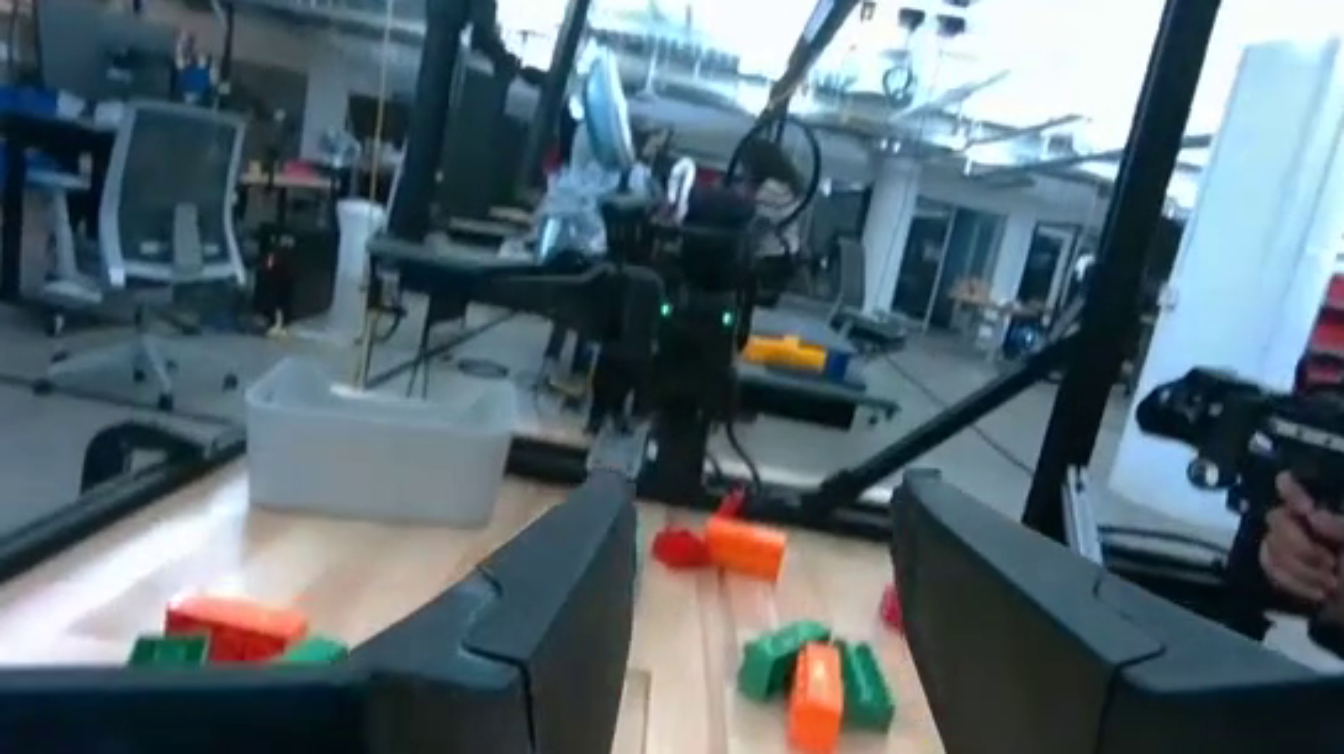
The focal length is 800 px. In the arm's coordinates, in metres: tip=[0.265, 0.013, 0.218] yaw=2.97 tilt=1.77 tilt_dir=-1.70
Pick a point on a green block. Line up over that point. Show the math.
Green block: at (770, 654)
Where the gripper would land: below the picture
Gap right in the picture: about 0.071 m
Gap up in the picture: about 0.330 m
Picture right, in the arm's axes = (cos(yaw), sin(yaw)) = (cos(2.97), sin(2.97)) = (-0.985, 0.171)
Picture up, in the arm's axes = (-sin(yaw), cos(yaw)) = (-0.171, -0.985)
Move = gap right * picture right + gap up * picture up = 0.071 * (-0.985, 0.171) + 0.330 * (-0.171, -0.985) = (-0.126, -0.313) m
Goal = tip + move = (0.265, 0.013) + (-0.126, -0.313) = (0.139, -0.300) m
Length of the move = sqrt((-0.126)^2 + (-0.313)^2) = 0.337 m
Lined up before the move (within 0.02 m)? 0.337 >= 0.02, so no
